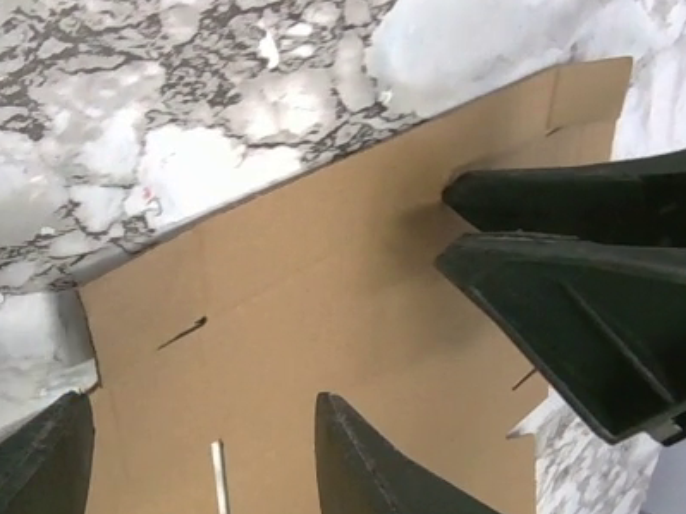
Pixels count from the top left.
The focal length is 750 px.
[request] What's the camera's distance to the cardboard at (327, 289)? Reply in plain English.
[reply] Its depth is about 239 millimetres.
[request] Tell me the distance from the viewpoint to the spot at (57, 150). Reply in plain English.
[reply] Maybe 149 millimetres.
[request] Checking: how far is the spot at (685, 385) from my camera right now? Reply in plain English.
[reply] It's about 234 millimetres away.
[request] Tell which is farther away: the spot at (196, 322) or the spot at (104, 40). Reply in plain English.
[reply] The spot at (196, 322) is farther.
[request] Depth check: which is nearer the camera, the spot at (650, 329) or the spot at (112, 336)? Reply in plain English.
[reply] The spot at (112, 336) is the nearer one.
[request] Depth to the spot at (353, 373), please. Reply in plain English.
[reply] It's roughly 266 millimetres from the lens.
